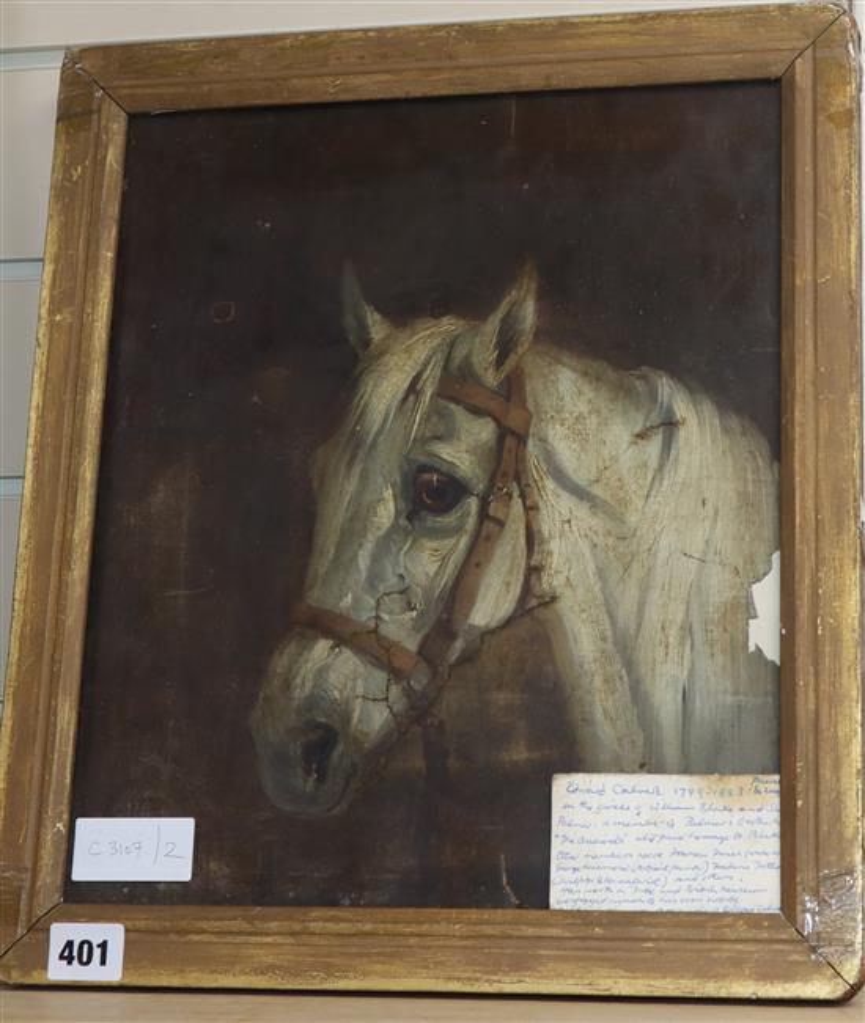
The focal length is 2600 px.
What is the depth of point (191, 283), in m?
1.14
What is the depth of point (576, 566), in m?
1.07
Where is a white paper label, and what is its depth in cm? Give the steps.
Pixel: (666, 843)
Opposite edges: (552, 841), (779, 844)
Span in pixels = sqrt((779 - 552)^2 + (844 - 841)^2) = 227 px
Real span: about 9.0 cm
Depth = focal length * real span / span in pixels = 2600 * 9.0 / 227 = 103.1 cm
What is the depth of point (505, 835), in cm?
104.5
